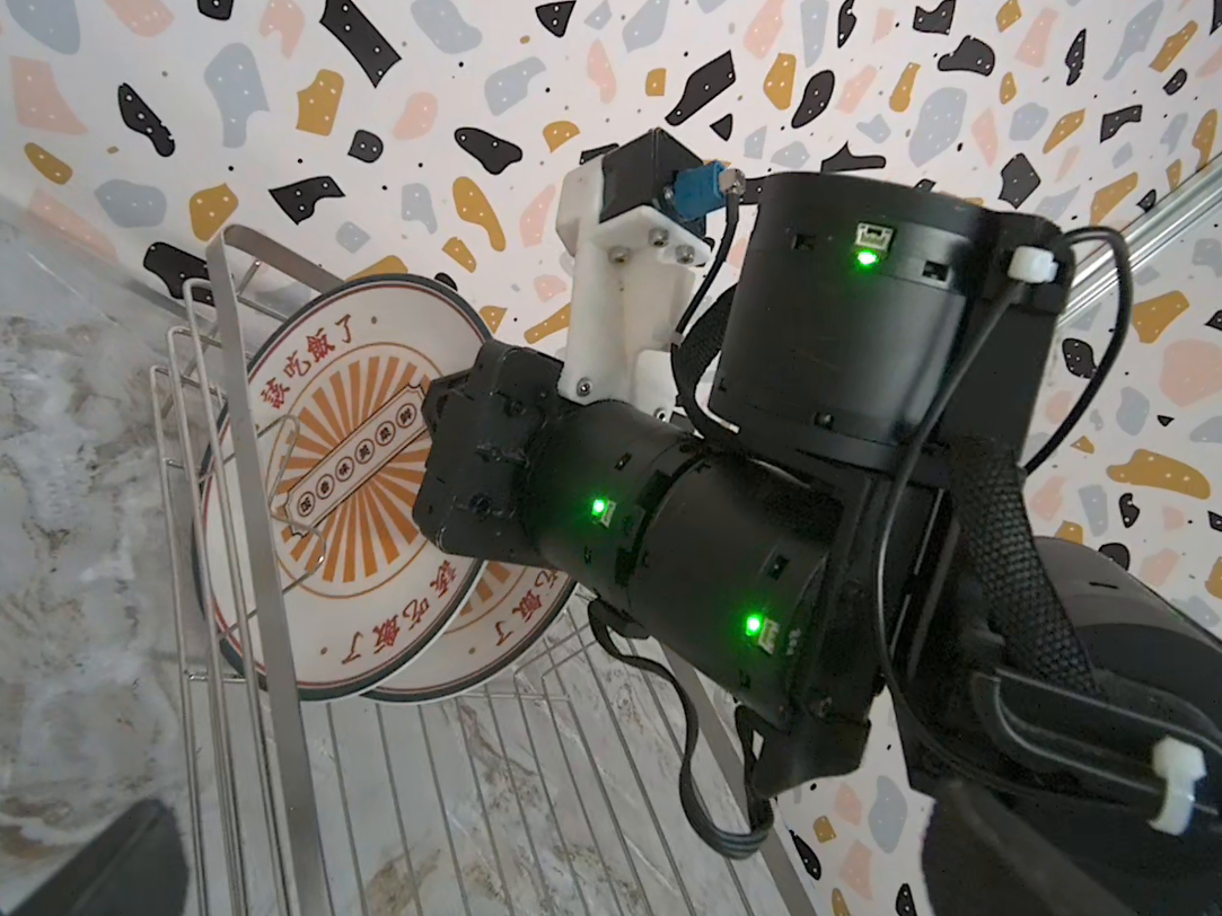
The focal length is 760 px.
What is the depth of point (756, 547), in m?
0.186
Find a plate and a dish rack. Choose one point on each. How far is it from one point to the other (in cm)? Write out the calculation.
Plate: at (343, 371), depth ≈ 37.3 cm
Dish rack: at (456, 874), depth ≈ 38.9 cm
Offset in the image plane ≈ 24.6 cm
Depth offset = 38.9 - 37.3 = 1.6 cm
Total distance = sqrt(offset in the image plane^2 + depth offset^2) = sqrt(24.6^2 + 1.6^2) = 24.7 cm
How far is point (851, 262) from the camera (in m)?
0.167
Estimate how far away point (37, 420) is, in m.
0.365
